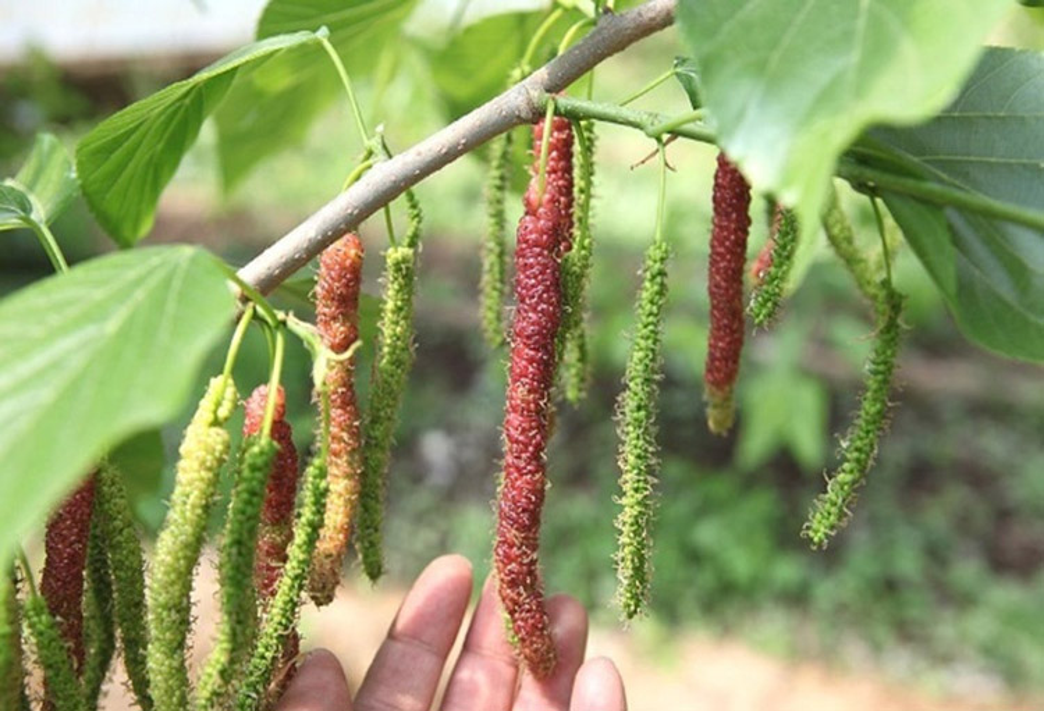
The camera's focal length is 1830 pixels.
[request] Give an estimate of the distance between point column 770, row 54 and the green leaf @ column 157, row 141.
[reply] 202 mm
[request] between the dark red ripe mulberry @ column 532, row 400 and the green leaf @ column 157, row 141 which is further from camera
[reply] the green leaf
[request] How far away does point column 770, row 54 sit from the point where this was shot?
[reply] 356 mm
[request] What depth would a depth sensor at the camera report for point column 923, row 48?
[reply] 342 mm
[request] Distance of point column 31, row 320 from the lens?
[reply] 353 mm
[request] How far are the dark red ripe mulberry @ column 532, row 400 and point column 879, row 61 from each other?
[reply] 119 mm
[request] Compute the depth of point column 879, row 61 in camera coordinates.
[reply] 343 mm
